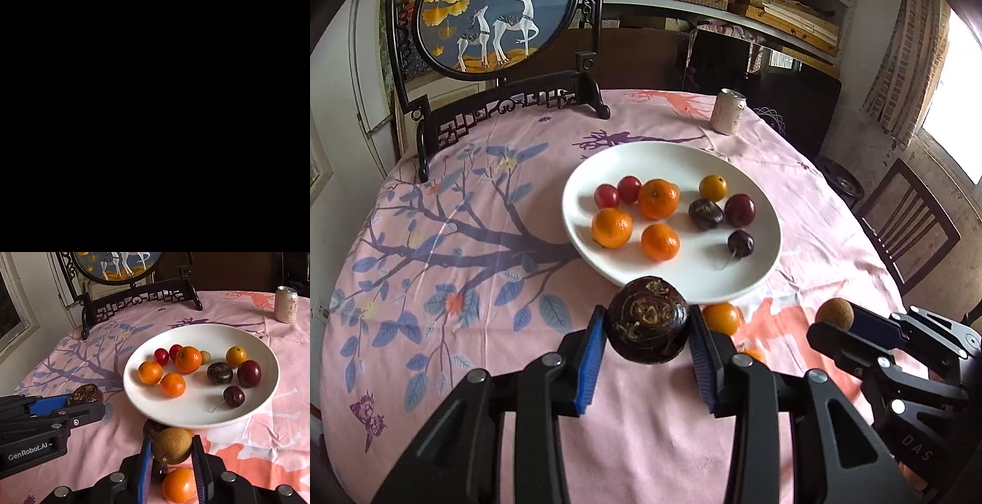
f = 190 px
Out of the white plate near (237, 417) and the cherry near (234, 396), which one is the farther away?
Answer:
cherry
What is the distance between the camera and the surface at (54, 443) (inches)?
Answer:
3.7
Which of the two, the drink can near (287, 304) or the tan longan near (173, 446), is further from the camera?
Answer:
drink can
nearer the camera? the surface at (230, 311) or the orange fruit near (179, 485)
Answer:
orange fruit near (179, 485)
